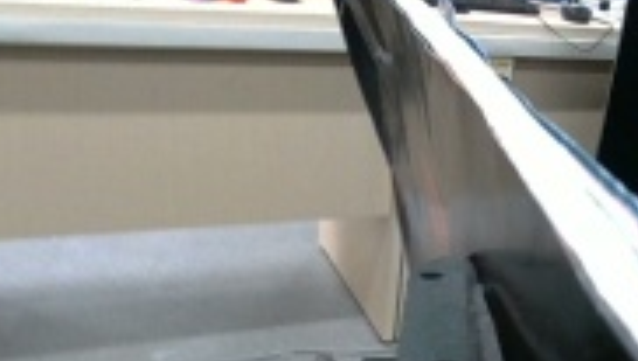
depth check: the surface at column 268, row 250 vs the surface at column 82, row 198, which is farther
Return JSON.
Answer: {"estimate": "surface at column 268, row 250"}
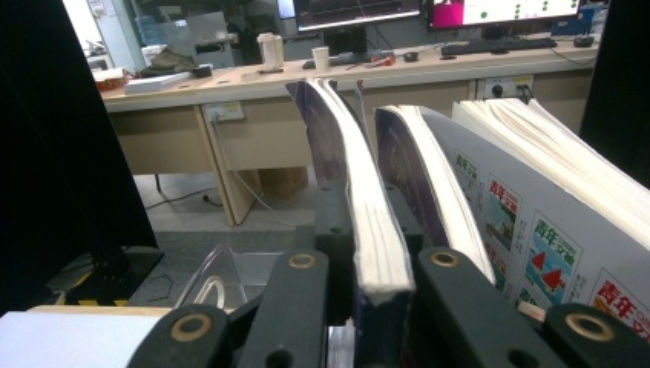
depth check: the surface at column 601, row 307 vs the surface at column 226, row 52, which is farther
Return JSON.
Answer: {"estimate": "surface at column 226, row 52"}
